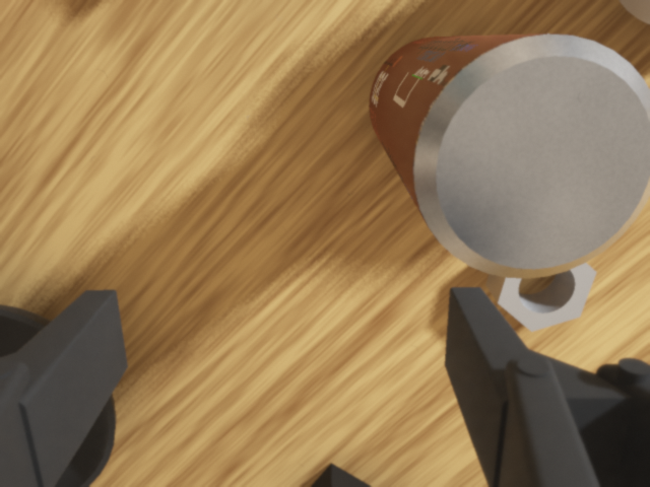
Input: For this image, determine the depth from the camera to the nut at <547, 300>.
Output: Relative to the camera, the nut at <547, 300> sits at a depth of 10.5 in.
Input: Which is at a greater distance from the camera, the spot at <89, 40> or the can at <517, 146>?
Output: Checking the spot at <89, 40> against the can at <517, 146>, the farther from the camera turns out to be the spot at <89, 40>.
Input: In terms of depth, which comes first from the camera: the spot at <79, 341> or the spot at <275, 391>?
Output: In the comparison between the spot at <79, 341> and the spot at <275, 391>, the closer to the camera is the spot at <79, 341>.
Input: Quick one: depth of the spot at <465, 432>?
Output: The range from the camera to the spot at <465, 432> is 11.9 in.
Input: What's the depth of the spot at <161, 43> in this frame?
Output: The spot at <161, 43> has a depth from the camera of 9.3 in.
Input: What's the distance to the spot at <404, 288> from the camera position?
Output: The spot at <404, 288> appears at a camera distance of 10.8 in.
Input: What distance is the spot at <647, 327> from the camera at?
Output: The range from the camera to the spot at <647, 327> is 11.1 in.
